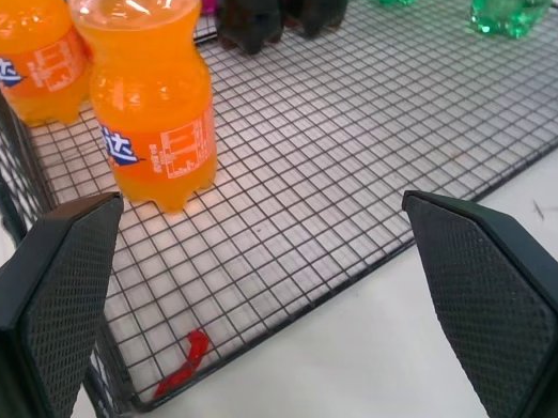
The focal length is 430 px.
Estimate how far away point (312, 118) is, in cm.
30.9
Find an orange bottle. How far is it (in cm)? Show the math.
Position in the image: (150, 86)
Opposite edges: (92, 63), (197, 50)
Size in pixels = sqrt((197 - 92)**2 + (63 - 50)**2) = 106 px
Actual size ~ 5.0 cm
Distance = focal length * actual size / size in pixels = 430 * 5.0 / 106 = 20.3 cm
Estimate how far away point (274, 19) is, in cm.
35.6
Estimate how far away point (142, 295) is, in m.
0.215
